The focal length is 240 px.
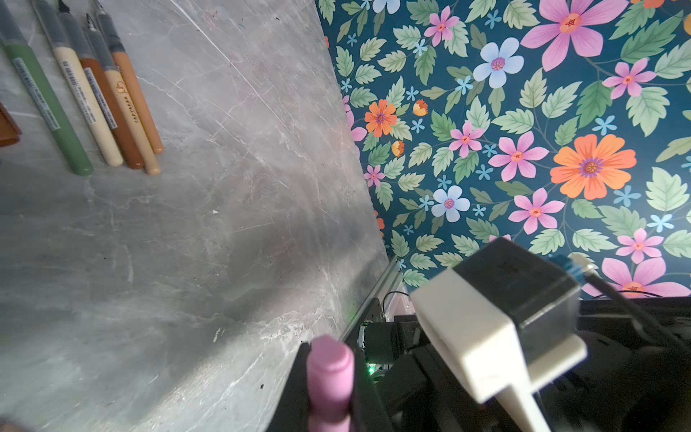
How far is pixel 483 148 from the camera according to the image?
1.844 ft

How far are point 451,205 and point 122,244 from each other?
64.1 cm

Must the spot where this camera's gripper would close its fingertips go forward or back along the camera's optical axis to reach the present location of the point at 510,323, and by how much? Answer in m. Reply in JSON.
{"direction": "back", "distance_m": 0.020}

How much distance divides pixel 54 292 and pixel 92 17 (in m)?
0.209

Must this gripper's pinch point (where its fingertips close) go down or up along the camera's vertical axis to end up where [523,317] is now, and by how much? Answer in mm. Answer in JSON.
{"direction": "up", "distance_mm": 22}

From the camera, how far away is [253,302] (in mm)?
271

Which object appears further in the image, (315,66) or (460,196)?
(460,196)

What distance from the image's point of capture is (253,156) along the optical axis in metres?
0.318

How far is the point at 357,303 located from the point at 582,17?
25.50 inches

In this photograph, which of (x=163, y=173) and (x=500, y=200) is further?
(x=500, y=200)

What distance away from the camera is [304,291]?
34.5 cm

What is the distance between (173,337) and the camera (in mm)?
199

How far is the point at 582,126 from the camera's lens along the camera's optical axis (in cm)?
47.5

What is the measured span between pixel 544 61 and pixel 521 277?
623 millimetres

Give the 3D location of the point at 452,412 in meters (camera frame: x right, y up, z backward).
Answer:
(0.062, -0.091, -0.121)

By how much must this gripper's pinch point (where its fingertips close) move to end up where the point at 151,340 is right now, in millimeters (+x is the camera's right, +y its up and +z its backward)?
(-138, -37, -93)

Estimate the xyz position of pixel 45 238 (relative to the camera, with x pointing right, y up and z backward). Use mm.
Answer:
(-181, -11, -153)

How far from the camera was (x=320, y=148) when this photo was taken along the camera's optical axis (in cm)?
47.0

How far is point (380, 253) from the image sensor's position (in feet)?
2.016

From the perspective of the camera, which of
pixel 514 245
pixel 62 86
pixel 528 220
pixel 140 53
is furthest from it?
pixel 528 220

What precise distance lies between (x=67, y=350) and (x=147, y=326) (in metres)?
0.043

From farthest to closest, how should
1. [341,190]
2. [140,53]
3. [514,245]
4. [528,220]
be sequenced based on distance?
[528,220] > [341,190] > [140,53] > [514,245]

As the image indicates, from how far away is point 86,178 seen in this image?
0.176 m

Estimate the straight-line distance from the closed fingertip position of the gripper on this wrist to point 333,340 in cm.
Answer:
2.6

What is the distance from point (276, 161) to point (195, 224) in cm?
15.4

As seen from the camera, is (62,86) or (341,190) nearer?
(62,86)

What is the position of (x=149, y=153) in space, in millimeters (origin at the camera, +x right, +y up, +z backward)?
(-154, 52, -205)
